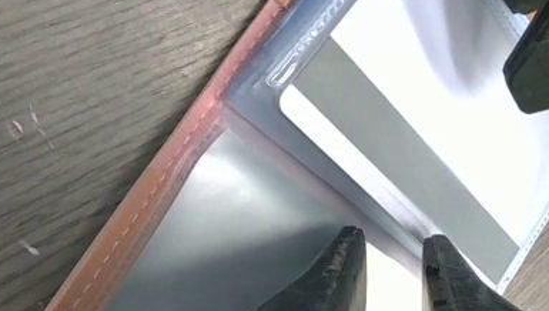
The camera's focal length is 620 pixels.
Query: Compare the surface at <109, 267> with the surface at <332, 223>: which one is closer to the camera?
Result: The surface at <109, 267>
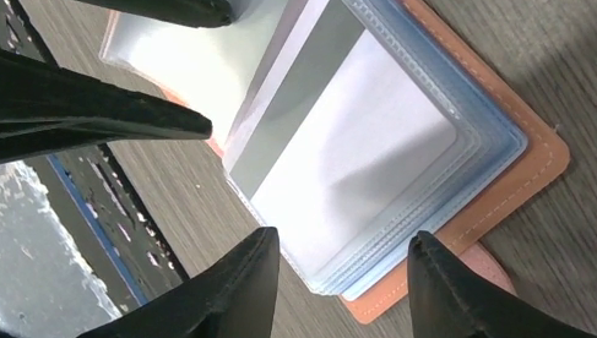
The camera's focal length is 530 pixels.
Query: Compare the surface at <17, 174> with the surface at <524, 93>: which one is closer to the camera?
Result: The surface at <524, 93>
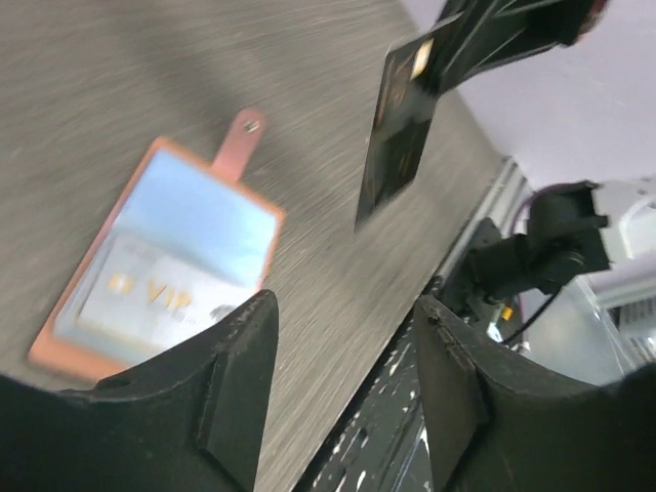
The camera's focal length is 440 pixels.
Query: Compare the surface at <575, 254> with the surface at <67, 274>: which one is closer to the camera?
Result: The surface at <67, 274>
